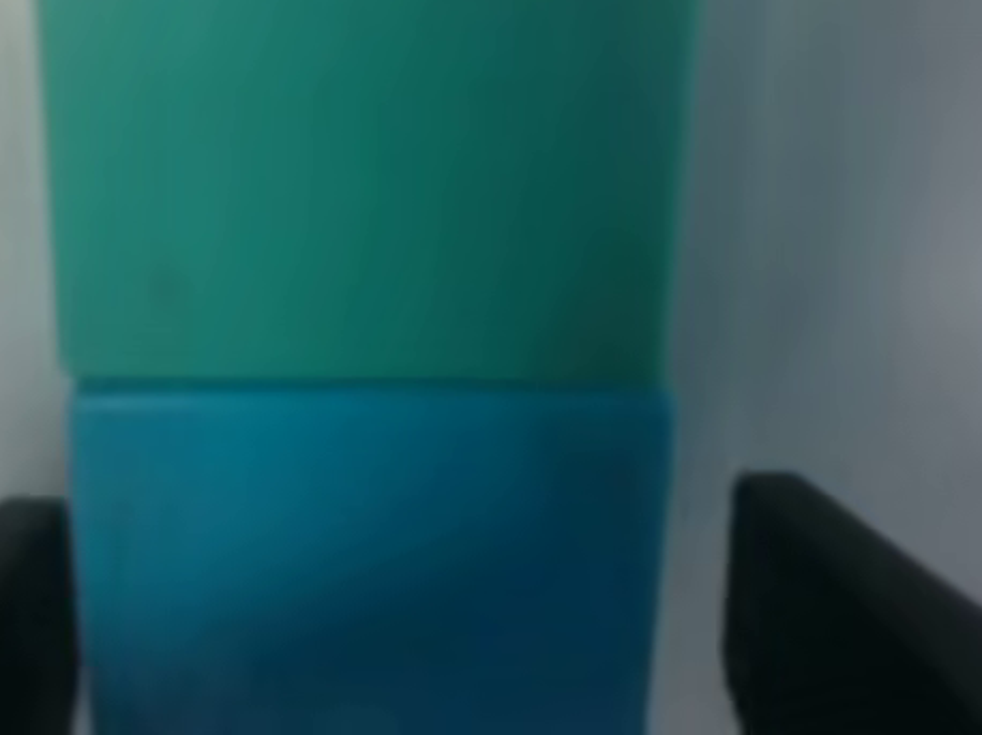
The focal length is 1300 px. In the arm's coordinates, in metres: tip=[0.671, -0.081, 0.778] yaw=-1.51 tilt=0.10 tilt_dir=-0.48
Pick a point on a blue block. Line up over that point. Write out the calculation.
Blue block: pixel (372, 553)
Spot straight below the gripper: (370, 547)
Error right in the picture ~ -0.003 m
Error up in the picture ~ 0.015 m
Picture right, in the arm's axes = (cos(yaw), sin(yaw)) = (cos(-1.51), sin(-1.51)) = (0.061, -0.998)
Picture up, in the arm's axes = (-sin(yaw), cos(yaw)) = (0.998, 0.061)
Move = error right * picture right + error up * picture up = -0.003 * (0.061, -0.998) + 0.015 * (0.998, 0.061) = (0.015, 0.004) m
New position = tip + move = (0.671, -0.081) + (0.015, 0.004) = (0.686, -0.077) m
Length of the move = sqrt(0.015**2 + 0.004**2) = 0.016 m
Lined up before the move (within 0.02 m)? 0.016 < 0.02, so yes
